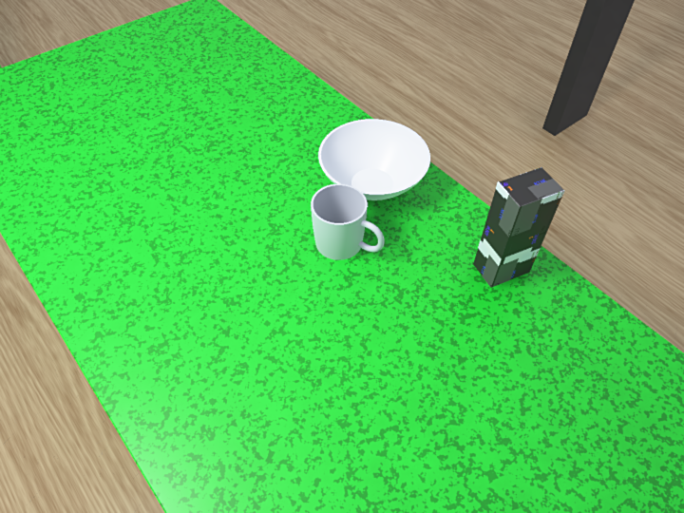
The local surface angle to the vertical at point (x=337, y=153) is 39°.
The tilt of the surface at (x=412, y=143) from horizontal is 60°.
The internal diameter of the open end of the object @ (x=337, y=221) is 85 mm.
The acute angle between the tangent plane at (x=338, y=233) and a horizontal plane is 89°.
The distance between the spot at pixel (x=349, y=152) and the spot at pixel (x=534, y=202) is 409 mm.
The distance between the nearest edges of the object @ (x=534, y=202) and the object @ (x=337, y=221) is 154 mm.
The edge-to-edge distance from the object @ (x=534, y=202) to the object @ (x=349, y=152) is 151 mm.
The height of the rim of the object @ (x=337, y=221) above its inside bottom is 94 mm.
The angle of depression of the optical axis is 51°.
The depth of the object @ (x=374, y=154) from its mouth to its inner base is 71 mm.
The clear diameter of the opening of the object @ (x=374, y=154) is 192 mm.
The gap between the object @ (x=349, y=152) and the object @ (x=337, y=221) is 9 mm.
